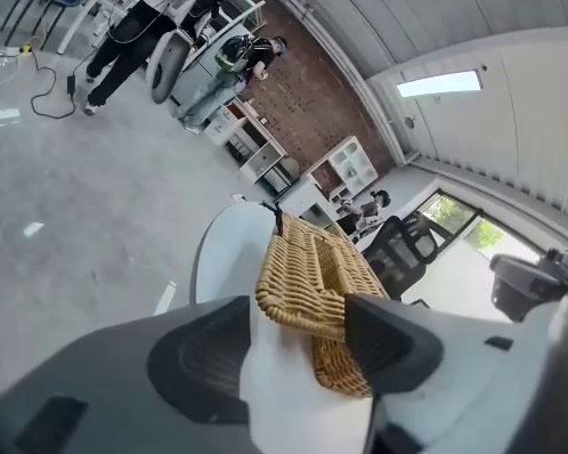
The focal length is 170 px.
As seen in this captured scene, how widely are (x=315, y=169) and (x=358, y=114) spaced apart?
4.640 feet

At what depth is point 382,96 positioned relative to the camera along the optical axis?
7.922ft

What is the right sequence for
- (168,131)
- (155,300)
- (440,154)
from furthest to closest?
1. (440,154)
2. (168,131)
3. (155,300)

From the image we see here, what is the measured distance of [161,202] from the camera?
0.99 metres

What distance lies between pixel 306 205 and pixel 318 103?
193.3cm

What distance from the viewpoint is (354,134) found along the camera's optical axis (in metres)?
2.95

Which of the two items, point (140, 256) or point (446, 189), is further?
point (446, 189)

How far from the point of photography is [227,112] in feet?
6.68

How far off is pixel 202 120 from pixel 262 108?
4.108 feet

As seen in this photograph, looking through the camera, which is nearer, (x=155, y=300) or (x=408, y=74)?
(x=155, y=300)

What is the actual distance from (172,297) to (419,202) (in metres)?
3.62

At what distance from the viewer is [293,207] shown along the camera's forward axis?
3004 millimetres

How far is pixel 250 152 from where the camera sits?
2.98 metres

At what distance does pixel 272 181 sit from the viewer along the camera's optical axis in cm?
323.8

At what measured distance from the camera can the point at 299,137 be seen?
2.96 metres

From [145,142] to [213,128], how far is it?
146.7 centimetres

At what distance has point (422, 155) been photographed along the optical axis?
270.0cm

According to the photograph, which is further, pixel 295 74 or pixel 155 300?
pixel 295 74

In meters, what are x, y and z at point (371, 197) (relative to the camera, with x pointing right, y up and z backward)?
(1.840, 0.596, -3.326)

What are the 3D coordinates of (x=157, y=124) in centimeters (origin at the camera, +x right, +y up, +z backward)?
(-133.0, 101.8, -139.7)

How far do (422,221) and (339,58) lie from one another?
117.32 inches

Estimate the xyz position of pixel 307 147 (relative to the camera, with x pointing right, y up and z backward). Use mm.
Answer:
(438, 1522, -3063)

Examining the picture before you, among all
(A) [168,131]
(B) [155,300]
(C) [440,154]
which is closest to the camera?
(B) [155,300]
